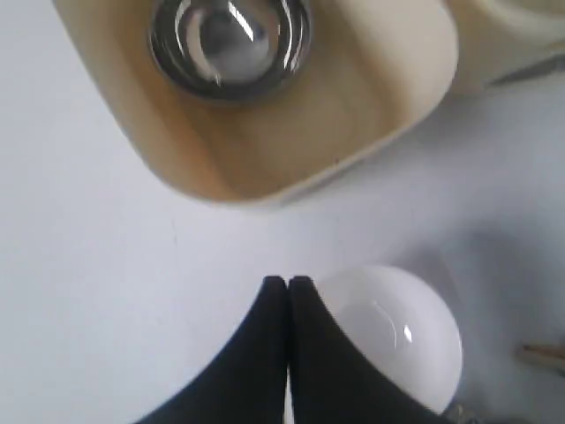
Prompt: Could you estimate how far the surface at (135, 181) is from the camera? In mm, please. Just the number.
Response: 366

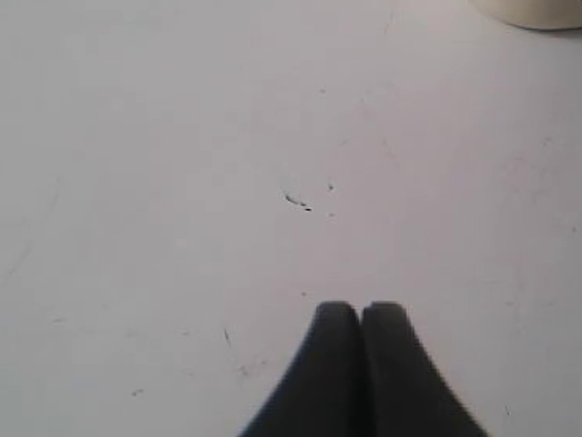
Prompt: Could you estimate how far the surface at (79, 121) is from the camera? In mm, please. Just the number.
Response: 377

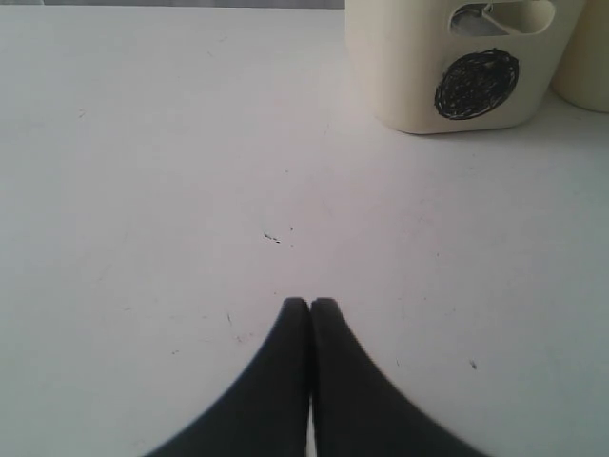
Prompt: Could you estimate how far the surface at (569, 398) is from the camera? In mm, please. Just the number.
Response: 237

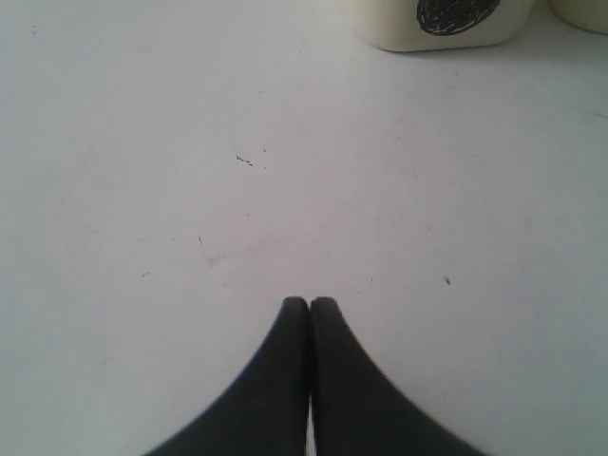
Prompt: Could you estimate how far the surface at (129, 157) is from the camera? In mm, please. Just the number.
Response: 315

